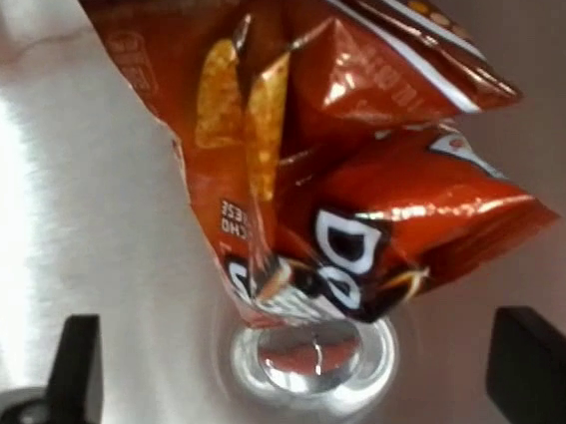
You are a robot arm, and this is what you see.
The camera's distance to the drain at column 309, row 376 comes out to 0.30 meters.
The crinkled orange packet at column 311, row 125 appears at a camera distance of 0.19 meters.
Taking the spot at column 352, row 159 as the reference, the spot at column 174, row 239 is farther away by 0.07 meters.
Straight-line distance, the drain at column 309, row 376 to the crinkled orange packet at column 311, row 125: 0.14 meters.
